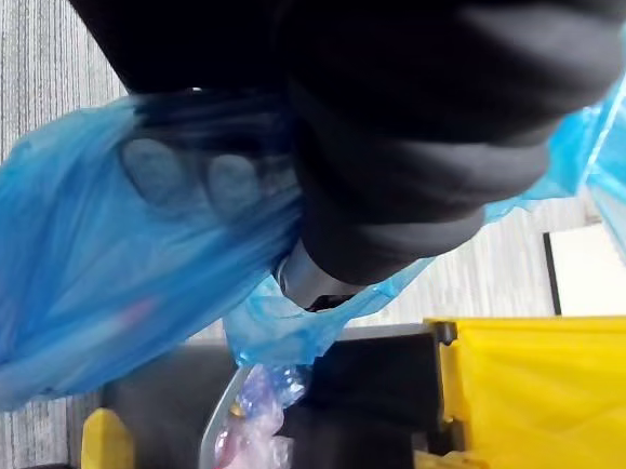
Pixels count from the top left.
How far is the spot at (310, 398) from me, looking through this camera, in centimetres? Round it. 49cm
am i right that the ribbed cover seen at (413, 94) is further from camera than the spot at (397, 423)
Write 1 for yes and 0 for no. 0
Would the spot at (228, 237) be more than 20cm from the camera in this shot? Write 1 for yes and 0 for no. 0
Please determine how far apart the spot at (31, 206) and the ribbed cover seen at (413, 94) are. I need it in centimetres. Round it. 11cm
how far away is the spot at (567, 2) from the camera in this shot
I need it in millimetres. 39mm
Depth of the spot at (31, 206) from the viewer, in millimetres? 100mm
